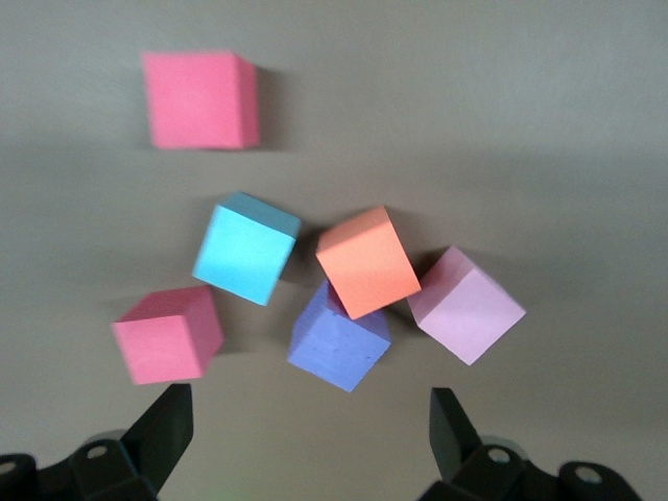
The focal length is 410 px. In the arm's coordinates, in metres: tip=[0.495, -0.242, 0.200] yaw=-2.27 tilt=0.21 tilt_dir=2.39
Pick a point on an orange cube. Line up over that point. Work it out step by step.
Orange cube: pixel (362, 258)
Spot straight below the gripper: (327, 256)
Offset right in the picture: about 0.028 m
Offset up in the picture: about 0.018 m
Picture right, in the arm's axes = (cos(yaw), sin(yaw)) = (cos(-2.27), sin(-2.27)) = (-0.644, -0.765)
Picture up, in the arm's axes = (-sin(yaw), cos(yaw)) = (0.765, -0.644)
Move = offset right * picture right + offset up * picture up = 0.028 * (-0.644, -0.765) + 0.018 * (0.765, -0.644) = (-0.004, -0.033) m
Goal = tip + move = (0.495, -0.242) + (-0.004, -0.033) = (0.491, -0.275) m
Distance to move = sqrt((-0.004)^2 + (-0.033)^2) = 0.033 m
Already lined up (within 0.02 m)? 0.033 >= 0.02, so no
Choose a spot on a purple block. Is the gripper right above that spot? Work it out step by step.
Purple block: pixel (335, 347)
Spot straight below the gripper: (327, 256)
Offset right in the picture: about 0.007 m
Offset up in the picture: about -0.058 m
Picture right, in the arm's axes = (cos(yaw), sin(yaw)) = (cos(-2.27), sin(-2.27)) = (-0.644, -0.765)
Picture up, in the arm's axes = (-sin(yaw), cos(yaw)) = (0.765, -0.644)
Move = offset right * picture right + offset up * picture up = 0.007 * (-0.644, -0.765) + (-0.058) * (0.765, -0.644) = (-0.049, 0.032) m
Goal = tip + move = (0.495, -0.242) + (-0.049, 0.032) = (0.446, -0.210) m
Distance to move = sqrt((-0.049)^2 + 0.032^2) = 0.059 m
Lined up (within 0.02 m)? 0.059 >= 0.02, so no
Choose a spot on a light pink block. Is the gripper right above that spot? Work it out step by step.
Light pink block: pixel (462, 308)
Spot straight below the gripper: (327, 256)
Offset right in the picture: about 0.105 m
Offset up in the picture: about -0.024 m
Picture right, in the arm's axes = (cos(yaw), sin(yaw)) = (cos(-2.27), sin(-2.27)) = (-0.644, -0.765)
Picture up, in the arm's axes = (-sin(yaw), cos(yaw)) = (0.765, -0.644)
Move = offset right * picture right + offset up * picture up = 0.105 * (-0.644, -0.765) + (-0.024) * (0.765, -0.644) = (-0.086, -0.065) m
Goal = tip + move = (0.495, -0.242) + (-0.086, -0.065) = (0.409, -0.307) m
Distance to move = sqrt((-0.086)^2 + (-0.065)^2) = 0.108 m
Lined up (within 0.02 m)? 0.108 >= 0.02, so no
